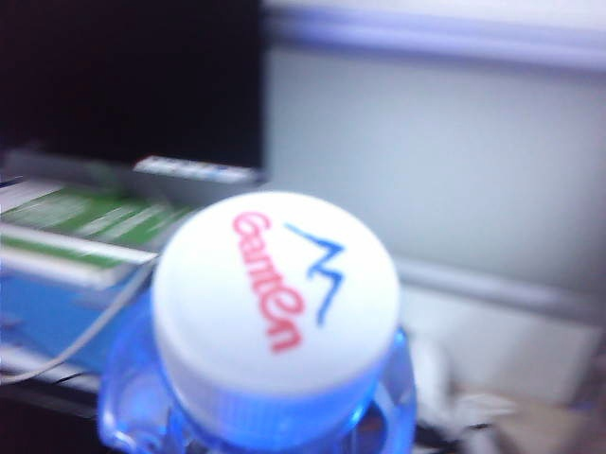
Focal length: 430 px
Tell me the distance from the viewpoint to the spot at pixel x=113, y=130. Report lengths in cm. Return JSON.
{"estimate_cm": 45.7}
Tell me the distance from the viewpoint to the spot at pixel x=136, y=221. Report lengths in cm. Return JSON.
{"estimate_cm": 52.9}
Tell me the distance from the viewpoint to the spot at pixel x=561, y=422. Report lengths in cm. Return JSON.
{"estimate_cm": 49.9}
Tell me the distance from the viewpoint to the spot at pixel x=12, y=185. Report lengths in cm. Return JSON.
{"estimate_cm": 59.3}
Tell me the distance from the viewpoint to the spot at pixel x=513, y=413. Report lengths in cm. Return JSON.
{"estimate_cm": 53.3}
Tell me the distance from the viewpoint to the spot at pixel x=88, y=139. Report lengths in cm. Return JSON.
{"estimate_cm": 47.0}
